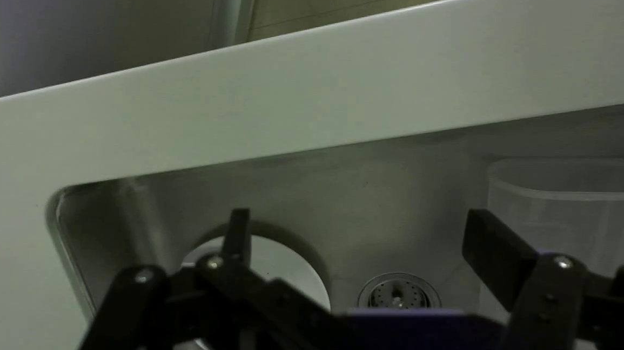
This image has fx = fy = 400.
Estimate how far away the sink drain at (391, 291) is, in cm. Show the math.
Physical size ≈ 9.9 cm
Edge pixels: (361, 291), (435, 291)
Size in pixels = 435 - 361 = 74 px
Depth = focal length * physical size / size in pixels = 400 * 9.9 / 74 = 53.5 cm
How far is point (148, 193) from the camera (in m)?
0.558
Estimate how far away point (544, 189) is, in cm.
45.0
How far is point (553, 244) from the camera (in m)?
0.410
